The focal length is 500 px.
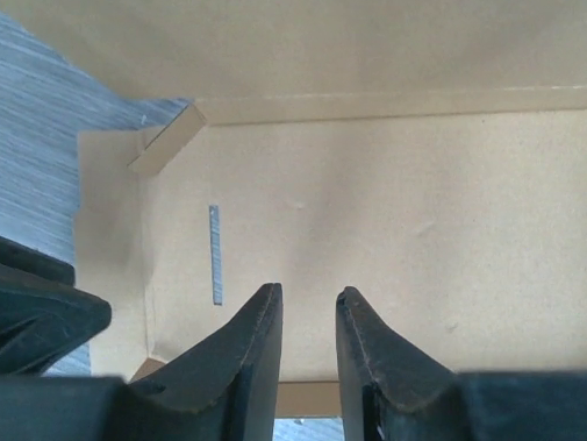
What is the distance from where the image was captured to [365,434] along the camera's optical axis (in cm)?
6.7

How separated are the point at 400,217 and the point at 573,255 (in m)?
0.084

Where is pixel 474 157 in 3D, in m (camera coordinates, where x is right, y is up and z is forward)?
(0.087, 0.030, 0.237)

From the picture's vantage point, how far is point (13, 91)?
0.864ft

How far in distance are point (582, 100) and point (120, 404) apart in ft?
0.797

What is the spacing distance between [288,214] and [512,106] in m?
0.116

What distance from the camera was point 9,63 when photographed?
0.863 ft

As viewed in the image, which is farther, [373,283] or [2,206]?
[2,206]

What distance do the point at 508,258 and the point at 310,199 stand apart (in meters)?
0.099

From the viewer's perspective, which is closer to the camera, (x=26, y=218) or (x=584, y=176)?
(x=584, y=176)

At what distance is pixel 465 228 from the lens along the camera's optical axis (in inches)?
9.37

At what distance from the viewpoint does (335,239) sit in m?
0.245

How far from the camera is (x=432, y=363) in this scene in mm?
85

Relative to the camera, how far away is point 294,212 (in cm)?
24.7

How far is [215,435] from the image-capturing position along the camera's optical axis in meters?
0.055

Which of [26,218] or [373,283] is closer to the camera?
[373,283]

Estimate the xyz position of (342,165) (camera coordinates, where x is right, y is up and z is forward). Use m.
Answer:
(0.024, 0.026, 0.245)

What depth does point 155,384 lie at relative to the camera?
0.075 metres

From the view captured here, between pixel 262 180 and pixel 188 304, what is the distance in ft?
0.236

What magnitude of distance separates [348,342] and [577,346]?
0.185 meters

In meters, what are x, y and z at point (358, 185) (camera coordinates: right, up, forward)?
(0.032, 0.017, 0.244)
